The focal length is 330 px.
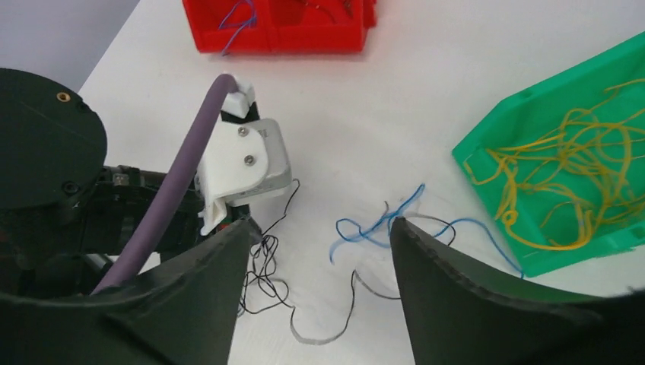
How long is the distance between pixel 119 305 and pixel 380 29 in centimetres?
41.9

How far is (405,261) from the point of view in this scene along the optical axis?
0.121m

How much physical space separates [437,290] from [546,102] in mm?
235

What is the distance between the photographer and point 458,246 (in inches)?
11.78

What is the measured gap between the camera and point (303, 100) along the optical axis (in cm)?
40.6

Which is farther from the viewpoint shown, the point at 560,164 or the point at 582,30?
the point at 582,30

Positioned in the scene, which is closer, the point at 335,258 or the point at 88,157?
the point at 88,157

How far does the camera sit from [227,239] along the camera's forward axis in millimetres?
114

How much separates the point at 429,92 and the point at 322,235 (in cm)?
19.2

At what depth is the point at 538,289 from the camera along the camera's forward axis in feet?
0.226

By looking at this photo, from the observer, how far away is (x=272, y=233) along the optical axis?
14.41 inches

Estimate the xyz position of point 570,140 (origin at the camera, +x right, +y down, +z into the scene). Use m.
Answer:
(0.216, -0.039, 0.284)

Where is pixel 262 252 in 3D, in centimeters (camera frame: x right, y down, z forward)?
(-6.7, 7.4, 36.3)

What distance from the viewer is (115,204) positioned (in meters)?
0.196

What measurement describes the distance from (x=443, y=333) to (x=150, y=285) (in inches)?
2.88

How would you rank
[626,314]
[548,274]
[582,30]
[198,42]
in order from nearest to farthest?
[626,314] → [548,274] → [582,30] → [198,42]

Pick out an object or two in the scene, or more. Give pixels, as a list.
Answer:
- thick purple cable [175, 191]

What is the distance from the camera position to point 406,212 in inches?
12.75
